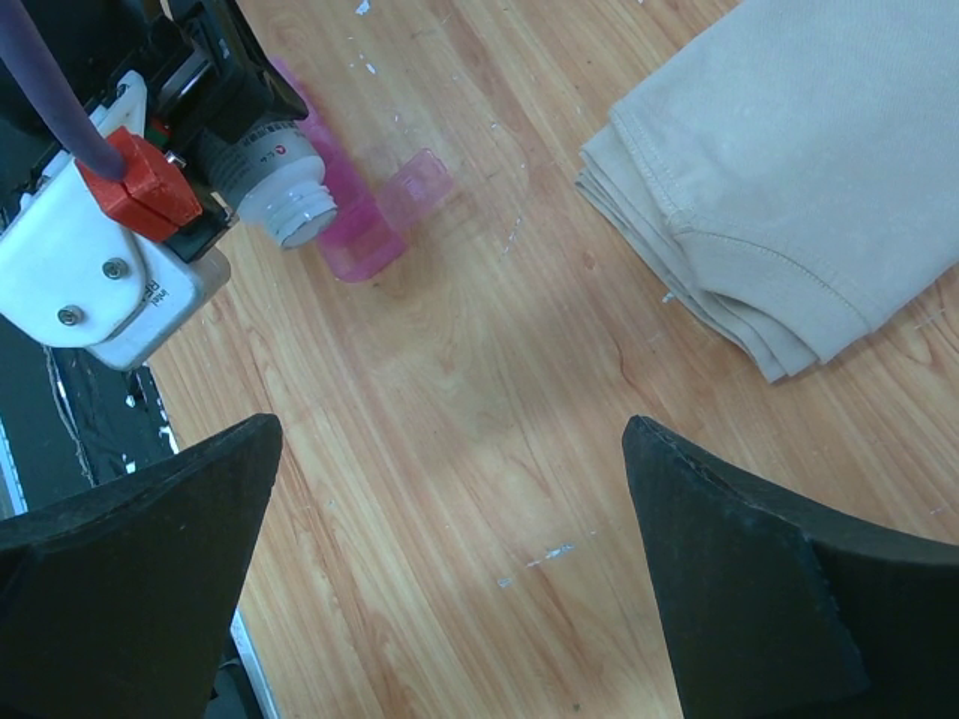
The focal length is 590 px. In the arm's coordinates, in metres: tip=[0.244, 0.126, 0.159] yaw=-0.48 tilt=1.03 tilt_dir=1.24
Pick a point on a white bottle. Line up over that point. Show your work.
White bottle: at (267, 176)
Going straight down, the gripper lands at: (535, 435)
Gap right in the image ~ -0.109 m
Gap up in the image ~ 0.117 m
Image right, in the arm's axes = (cos(yaw), sin(yaw)) = (cos(-0.48), sin(-0.48)) = (0.887, -0.462)
Image up, in the arm's axes = (-sin(yaw), cos(yaw)) = (0.462, 0.887)
Move = gap right * image right + gap up * image up = -0.109 * (0.887, -0.462) + 0.117 * (0.462, 0.887) = (-0.043, 0.154) m
New position = tip + move = (0.244, 0.126) + (-0.043, 0.154) = (0.201, 0.280) m
Distance to move = sqrt((-0.043)**2 + 0.154**2) = 0.160 m
Lined up before the move (within 0.02 m)? 0.160 >= 0.02, so no
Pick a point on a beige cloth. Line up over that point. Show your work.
Beige cloth: at (776, 171)
Going straight down, the gripper lands at: (535, 435)
Gap right in the image ~ 0.111 m
Gap up in the image ~ 0.112 m
Image right, in the arm's axes = (cos(yaw), sin(yaw)) = (cos(-0.48), sin(-0.48)) = (0.887, -0.462)
Image up, in the arm's axes = (-sin(yaw), cos(yaw)) = (0.462, 0.887)
Move = gap right * image right + gap up * image up = 0.111 * (0.887, -0.462) + 0.112 * (0.462, 0.887) = (0.150, 0.048) m
New position = tip + move = (0.244, 0.126) + (0.150, 0.048) = (0.394, 0.174) m
Distance to move = sqrt(0.150**2 + 0.048**2) = 0.157 m
Lined up before the move (within 0.02 m)? 0.157 >= 0.02, so no
